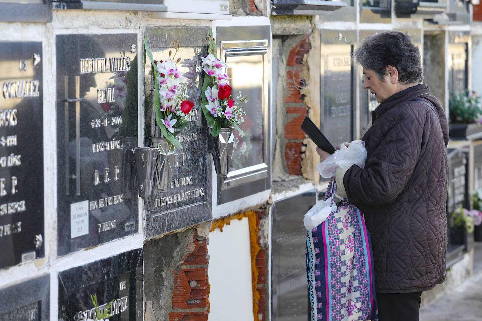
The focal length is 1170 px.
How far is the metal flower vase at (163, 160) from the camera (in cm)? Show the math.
Edge pixels: (161, 136), (166, 190)
Physical size ≈ 24.5 cm
Apparent size = √((166 − 161)² + (190 − 136)²) = 54 px
Distance from the camera = focal length × physical size / apparent size = 1170 × 24.5 / 54 = 530.8 cm
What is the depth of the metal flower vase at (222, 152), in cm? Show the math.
Edge pixels: (221, 128), (220, 177)
Physical size ≈ 26.2 cm
Apparent size = √((221 − 220)² + (177 − 128)²) = 49 px
Distance from the camera = focal length × physical size / apparent size = 1170 × 26.2 / 49 = 625.6 cm
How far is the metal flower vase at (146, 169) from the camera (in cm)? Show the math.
Edge pixels: (147, 146), (140, 197)
Physical size ≈ 22.4 cm
Apparent size = √((147 − 140)² + (197 − 146)²) = 51 px
Distance from the camera = focal length × physical size / apparent size = 1170 × 22.4 / 51 = 513.9 cm
